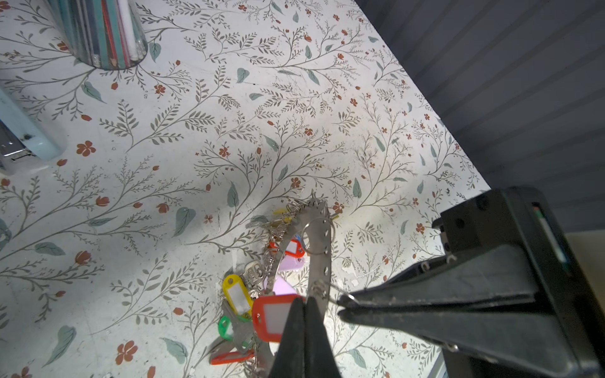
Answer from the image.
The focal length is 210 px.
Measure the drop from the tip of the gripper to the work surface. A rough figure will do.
The drop is 176 millimetres.
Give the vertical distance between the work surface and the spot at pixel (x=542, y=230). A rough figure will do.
It's 223 millimetres up.
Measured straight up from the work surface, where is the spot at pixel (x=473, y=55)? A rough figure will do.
Its height is 95 millimetres.
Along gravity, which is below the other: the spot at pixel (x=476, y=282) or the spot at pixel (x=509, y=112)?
It's the spot at pixel (x=509, y=112).
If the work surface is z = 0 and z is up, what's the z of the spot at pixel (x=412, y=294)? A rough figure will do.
Its height is 198 millimetres.
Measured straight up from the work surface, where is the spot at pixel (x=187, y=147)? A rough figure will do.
It's 0 millimetres up.
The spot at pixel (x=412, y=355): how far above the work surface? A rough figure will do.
It's 0 millimetres up.
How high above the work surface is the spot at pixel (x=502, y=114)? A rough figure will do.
Its height is 76 millimetres.
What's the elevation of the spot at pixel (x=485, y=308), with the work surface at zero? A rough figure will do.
It's 210 millimetres up.
